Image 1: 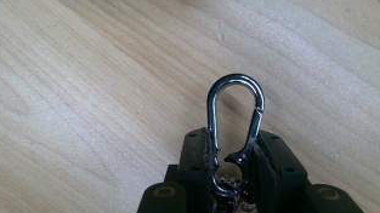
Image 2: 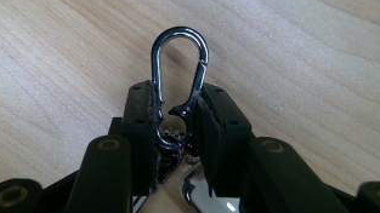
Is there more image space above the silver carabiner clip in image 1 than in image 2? yes
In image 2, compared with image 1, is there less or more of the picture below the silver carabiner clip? more
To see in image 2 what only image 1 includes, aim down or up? up
